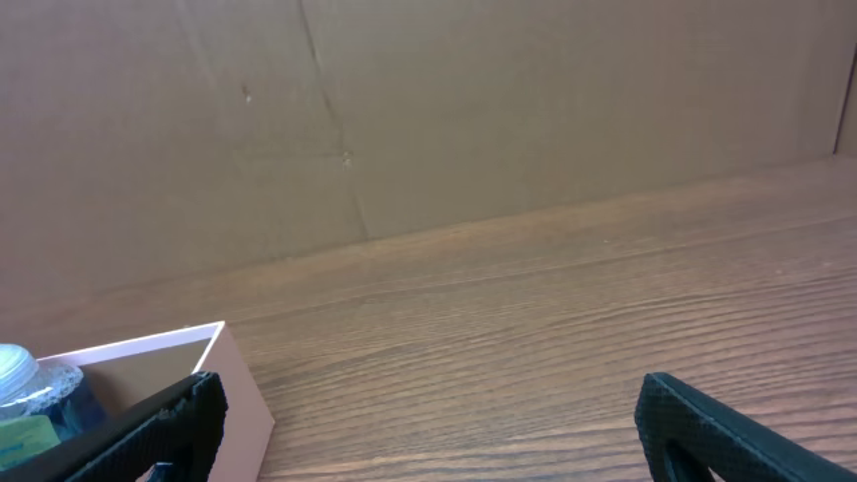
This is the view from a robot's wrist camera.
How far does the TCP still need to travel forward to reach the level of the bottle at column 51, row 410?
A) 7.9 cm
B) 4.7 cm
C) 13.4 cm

C

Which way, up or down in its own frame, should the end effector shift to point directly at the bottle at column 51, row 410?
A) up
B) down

B

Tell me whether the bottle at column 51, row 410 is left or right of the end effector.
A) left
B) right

A

